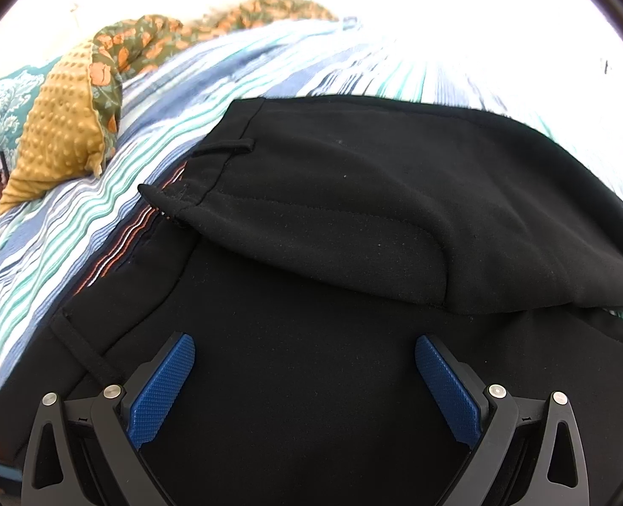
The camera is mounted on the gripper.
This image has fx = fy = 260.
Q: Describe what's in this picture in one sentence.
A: Two gripper fingers with blue pads are over a partly folded black piece of clothing on a striped bedspread, with a bumpy mustard-yellow fabric with a floral lining at the upper left.
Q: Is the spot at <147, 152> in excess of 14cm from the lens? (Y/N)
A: Y
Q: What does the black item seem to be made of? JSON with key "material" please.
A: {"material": "fabric"}
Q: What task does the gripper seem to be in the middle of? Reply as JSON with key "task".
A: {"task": "handling or folding a black garment"}
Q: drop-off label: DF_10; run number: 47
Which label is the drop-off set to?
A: The drop-off label is DF_10.
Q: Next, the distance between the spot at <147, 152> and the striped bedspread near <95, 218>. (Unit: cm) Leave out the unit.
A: 8.1
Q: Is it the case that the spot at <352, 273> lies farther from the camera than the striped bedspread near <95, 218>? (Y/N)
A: N
